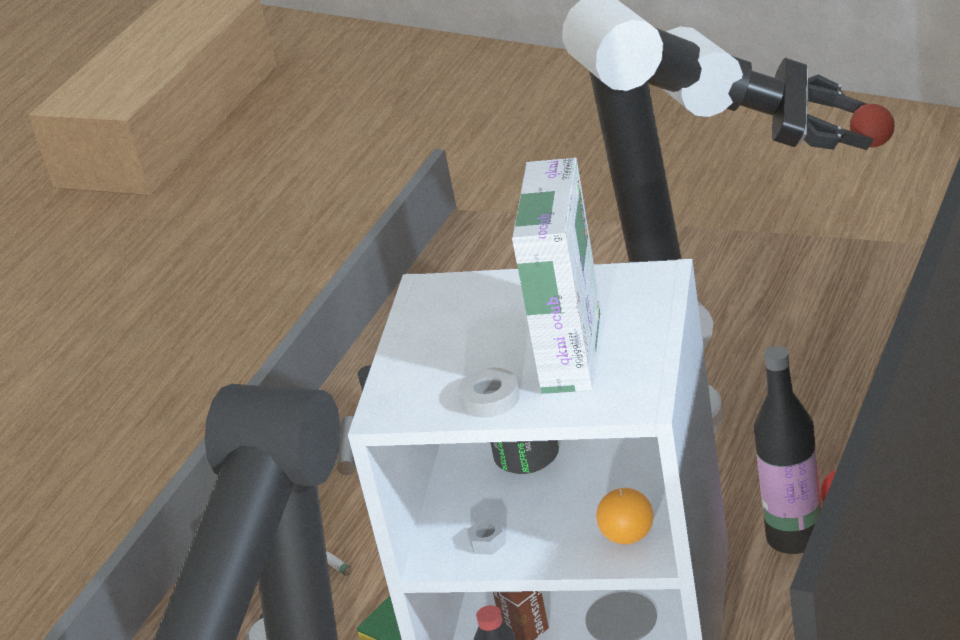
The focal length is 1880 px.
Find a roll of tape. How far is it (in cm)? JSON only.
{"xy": [491, 400], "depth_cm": 205.8}
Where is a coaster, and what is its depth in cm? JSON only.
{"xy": [621, 617], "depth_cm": 240.4}
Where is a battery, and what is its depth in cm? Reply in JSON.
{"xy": [338, 564], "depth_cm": 259.5}
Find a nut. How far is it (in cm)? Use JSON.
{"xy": [489, 534], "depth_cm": 224.0}
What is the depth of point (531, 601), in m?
2.372
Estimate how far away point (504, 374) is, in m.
2.094
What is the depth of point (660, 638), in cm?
236.7
